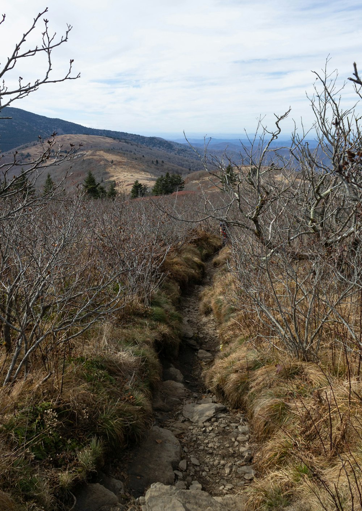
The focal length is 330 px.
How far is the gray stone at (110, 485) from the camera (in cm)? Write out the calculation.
Endpoints: (100, 473), (124, 495)
True size ~ 29.0 cm
Size in the image = sqrt((124 - 100)**2 + (495 - 473)**2) = 33 px
Distance from the camera = focal length * true size / size in the image = 330 * 29.0 / 33 = 290.0 cm
